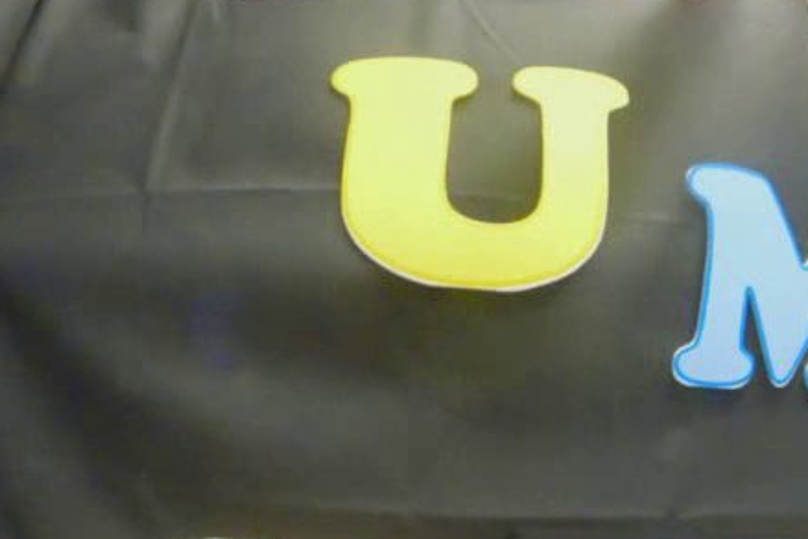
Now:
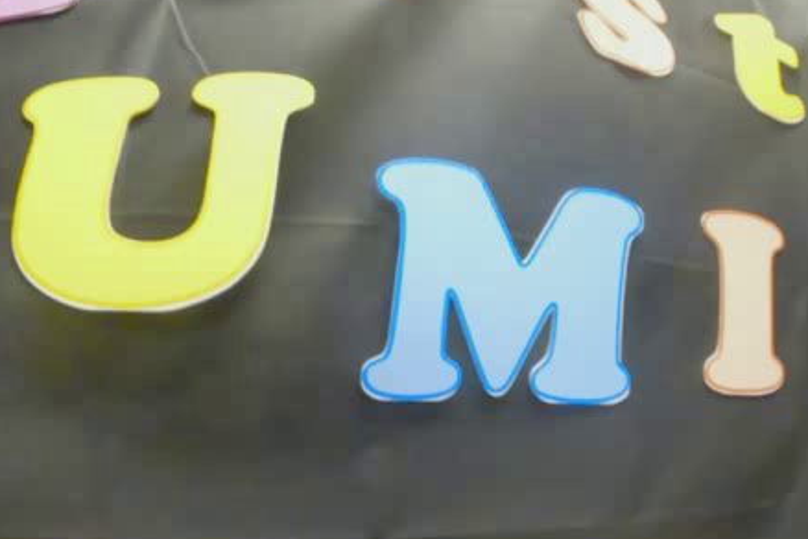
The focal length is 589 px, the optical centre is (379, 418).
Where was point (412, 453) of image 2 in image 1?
[706, 437]
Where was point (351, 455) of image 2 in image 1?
[656, 437]
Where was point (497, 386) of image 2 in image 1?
[780, 378]
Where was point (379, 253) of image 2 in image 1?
[689, 249]
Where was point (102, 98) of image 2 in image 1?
[419, 79]
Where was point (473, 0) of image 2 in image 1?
[733, 14]
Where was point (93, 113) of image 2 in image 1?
[412, 93]
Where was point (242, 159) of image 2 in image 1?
[572, 151]
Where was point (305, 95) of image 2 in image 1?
[620, 94]
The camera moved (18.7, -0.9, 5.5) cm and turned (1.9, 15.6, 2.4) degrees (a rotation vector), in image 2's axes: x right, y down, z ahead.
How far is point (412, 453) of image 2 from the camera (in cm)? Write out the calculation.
Same point in image 1: (706, 437)
Lens distortion: too large to triangulate
Estimated depth ≈ 67.2 cm
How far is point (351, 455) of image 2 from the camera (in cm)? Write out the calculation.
Same point in image 1: (656, 437)
Lens distortion: too large to triangulate
Estimated depth ≈ 66.0 cm
